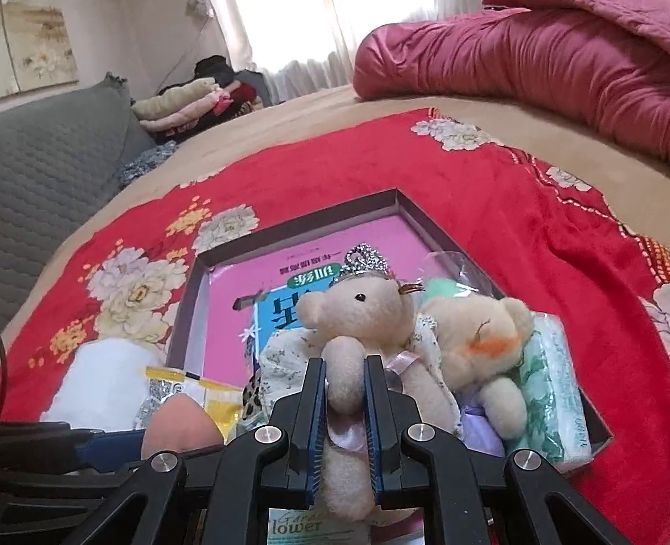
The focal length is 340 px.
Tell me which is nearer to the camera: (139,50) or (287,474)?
(287,474)

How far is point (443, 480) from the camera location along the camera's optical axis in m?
0.059

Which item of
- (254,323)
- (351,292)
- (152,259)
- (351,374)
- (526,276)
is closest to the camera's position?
(351,374)

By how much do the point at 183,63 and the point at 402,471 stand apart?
3068mm

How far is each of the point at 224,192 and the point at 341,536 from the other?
0.580 metres

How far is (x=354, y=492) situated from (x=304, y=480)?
0.038 m

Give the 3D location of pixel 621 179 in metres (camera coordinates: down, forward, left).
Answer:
(-0.121, 0.305, -0.359)

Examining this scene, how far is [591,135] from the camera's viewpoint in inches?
17.34

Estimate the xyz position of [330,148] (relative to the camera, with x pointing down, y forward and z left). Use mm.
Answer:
(-235, 617, 9)

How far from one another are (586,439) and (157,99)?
85.72 inches

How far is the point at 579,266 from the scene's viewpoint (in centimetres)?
21.9

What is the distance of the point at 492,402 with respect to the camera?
4.72 inches

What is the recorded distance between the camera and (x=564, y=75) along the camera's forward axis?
441 mm

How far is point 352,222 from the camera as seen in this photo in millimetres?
352

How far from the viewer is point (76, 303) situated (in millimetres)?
439

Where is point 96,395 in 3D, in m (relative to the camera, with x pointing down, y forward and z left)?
(0.073, 0.160, 0.145)

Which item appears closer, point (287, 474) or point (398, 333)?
point (287, 474)

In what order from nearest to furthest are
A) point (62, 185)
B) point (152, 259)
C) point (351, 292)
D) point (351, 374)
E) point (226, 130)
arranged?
1. point (351, 374)
2. point (351, 292)
3. point (152, 259)
4. point (62, 185)
5. point (226, 130)

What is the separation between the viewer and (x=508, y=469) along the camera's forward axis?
0.061m

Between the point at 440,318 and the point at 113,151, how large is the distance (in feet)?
5.499

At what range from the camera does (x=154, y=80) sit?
7.324ft

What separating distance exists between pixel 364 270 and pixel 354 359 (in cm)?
4.3

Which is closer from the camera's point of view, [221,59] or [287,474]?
[287,474]
